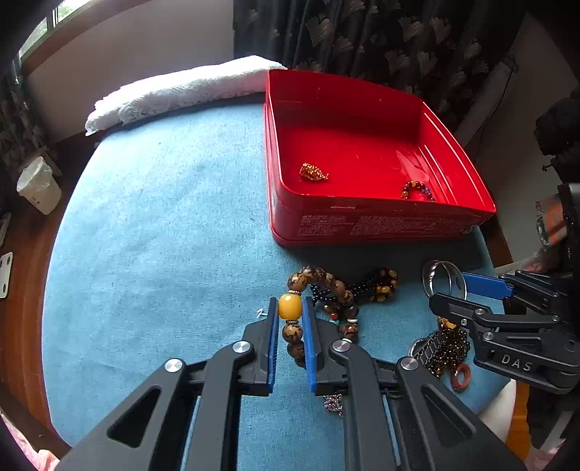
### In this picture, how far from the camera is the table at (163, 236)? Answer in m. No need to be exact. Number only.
0.18

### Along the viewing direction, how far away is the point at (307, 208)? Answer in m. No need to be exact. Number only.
0.14

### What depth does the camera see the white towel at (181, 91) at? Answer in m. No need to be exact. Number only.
0.24

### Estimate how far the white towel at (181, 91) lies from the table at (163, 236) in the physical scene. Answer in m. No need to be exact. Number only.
0.23

